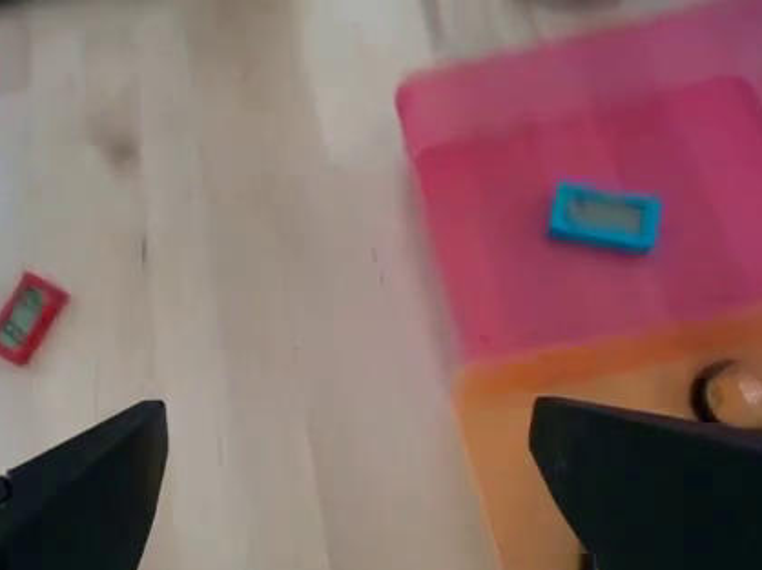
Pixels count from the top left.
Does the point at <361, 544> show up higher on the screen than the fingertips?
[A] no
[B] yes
A

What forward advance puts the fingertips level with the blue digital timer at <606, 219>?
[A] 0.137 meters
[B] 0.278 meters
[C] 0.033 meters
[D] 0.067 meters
B

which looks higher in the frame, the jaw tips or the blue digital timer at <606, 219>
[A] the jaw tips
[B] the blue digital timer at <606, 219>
B

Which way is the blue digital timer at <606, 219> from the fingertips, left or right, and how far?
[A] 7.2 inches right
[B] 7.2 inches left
A

